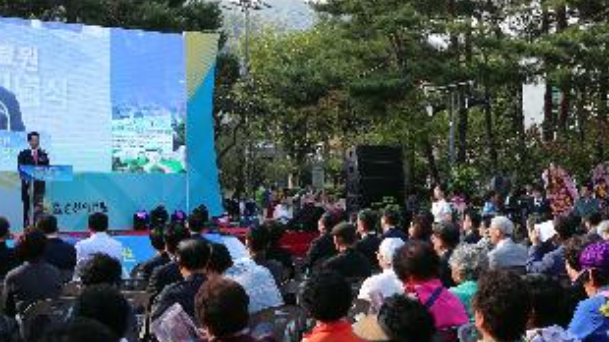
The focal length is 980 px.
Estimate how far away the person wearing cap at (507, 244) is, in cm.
700.8
